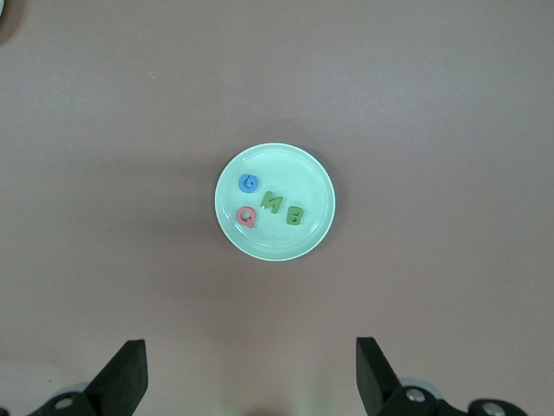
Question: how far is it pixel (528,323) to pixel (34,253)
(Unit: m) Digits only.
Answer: 0.920

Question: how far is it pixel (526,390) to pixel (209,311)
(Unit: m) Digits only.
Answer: 0.605

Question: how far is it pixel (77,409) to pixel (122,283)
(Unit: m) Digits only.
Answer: 0.627

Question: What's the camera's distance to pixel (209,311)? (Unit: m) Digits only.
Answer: 0.669

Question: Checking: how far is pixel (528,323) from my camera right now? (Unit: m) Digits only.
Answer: 0.618

